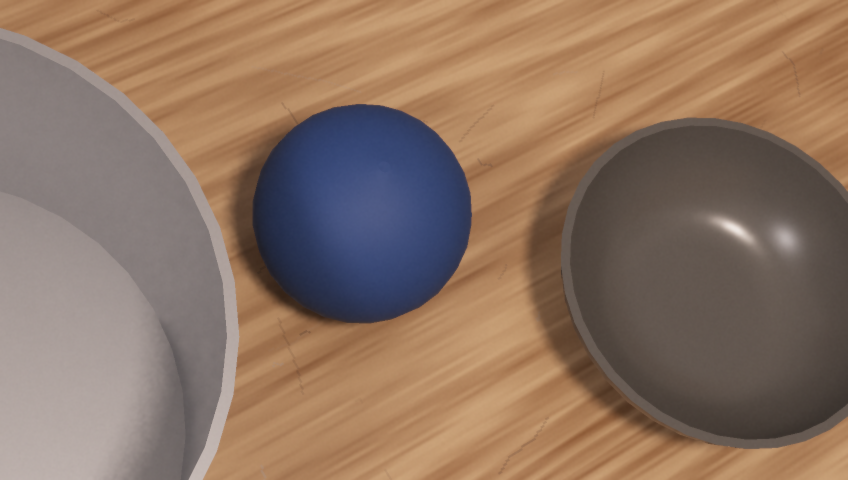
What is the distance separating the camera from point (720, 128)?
0.51m

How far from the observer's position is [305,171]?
0.43 metres

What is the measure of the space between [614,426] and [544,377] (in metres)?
0.03

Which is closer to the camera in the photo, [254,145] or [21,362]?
[21,362]

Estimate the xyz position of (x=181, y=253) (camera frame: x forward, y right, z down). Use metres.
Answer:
(0.414, -0.066, 0.004)

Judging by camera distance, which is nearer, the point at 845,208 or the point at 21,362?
the point at 21,362

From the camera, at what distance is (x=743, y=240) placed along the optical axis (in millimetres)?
523

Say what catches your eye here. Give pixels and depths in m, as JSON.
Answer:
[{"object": "bowl", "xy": [713, 282], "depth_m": 0.515}]

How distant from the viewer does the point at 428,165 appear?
17.30 inches

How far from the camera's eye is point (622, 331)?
500 millimetres

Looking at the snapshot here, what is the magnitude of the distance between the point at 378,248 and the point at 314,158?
32 millimetres

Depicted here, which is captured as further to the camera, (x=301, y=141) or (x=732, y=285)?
(x=732, y=285)

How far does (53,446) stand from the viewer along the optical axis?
44.4 cm

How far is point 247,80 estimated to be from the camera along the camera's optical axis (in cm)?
50.9

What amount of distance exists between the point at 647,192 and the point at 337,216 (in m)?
0.13

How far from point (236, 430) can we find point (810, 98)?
0.25 meters

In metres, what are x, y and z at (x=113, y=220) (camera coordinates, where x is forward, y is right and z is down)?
(0.448, -0.092, -0.006)

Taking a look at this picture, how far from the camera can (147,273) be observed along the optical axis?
45.3cm
